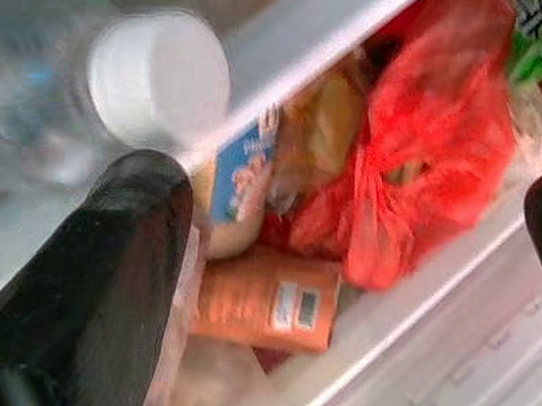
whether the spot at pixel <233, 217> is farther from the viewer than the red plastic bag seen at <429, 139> Yes.
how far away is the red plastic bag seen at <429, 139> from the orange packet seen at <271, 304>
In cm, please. 12.3cm.
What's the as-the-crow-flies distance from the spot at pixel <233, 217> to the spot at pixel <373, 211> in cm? 7.8cm.
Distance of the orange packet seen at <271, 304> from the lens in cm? 30.6cm.
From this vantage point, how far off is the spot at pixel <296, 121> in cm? 29.9cm.
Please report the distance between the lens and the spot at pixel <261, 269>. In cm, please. 32.0cm.
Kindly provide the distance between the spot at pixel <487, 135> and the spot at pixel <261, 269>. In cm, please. 14.5cm.
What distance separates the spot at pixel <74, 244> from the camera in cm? 7.1cm.
